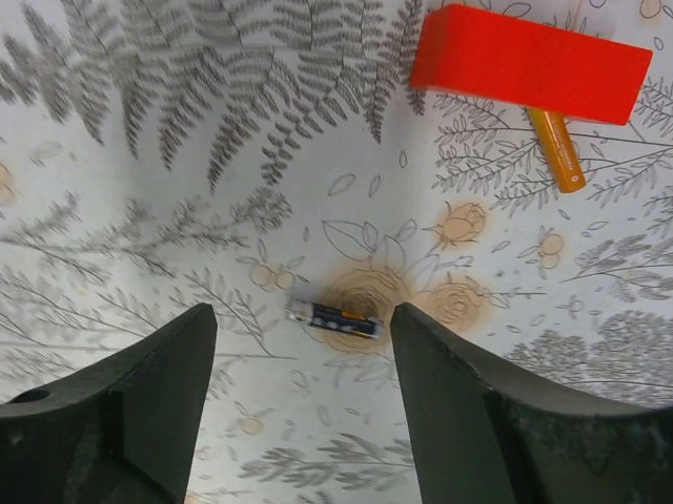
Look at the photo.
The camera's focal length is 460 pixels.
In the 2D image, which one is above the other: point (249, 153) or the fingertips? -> point (249, 153)
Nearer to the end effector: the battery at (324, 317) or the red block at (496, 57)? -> the battery
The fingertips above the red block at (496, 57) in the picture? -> no
